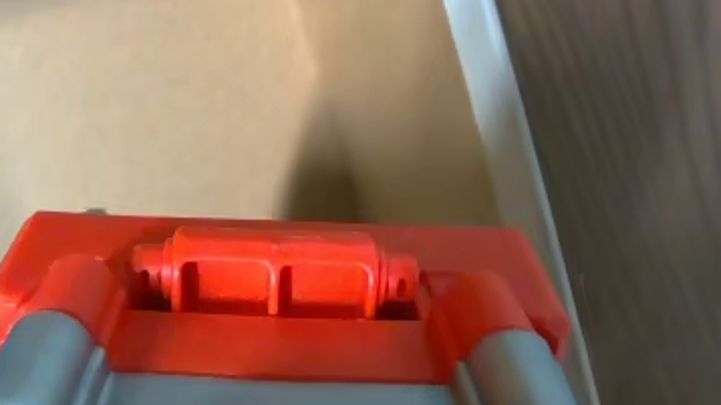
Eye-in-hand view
camera-to-spot at pixel (303, 309) distance: 86 millimeters.
closer to viewer the spot at pixel (252, 287) vs the spot at pixel (591, 242): The spot at pixel (252, 287).
the spot at pixel (329, 162) depth (from camera): 211 millimeters.
the spot at pixel (647, 91) depth estimate: 250 millimeters.
viewer distance to the spot at pixel (23, 91): 178 millimeters.
the spot at pixel (299, 277) depth (from camera): 83 millimeters.
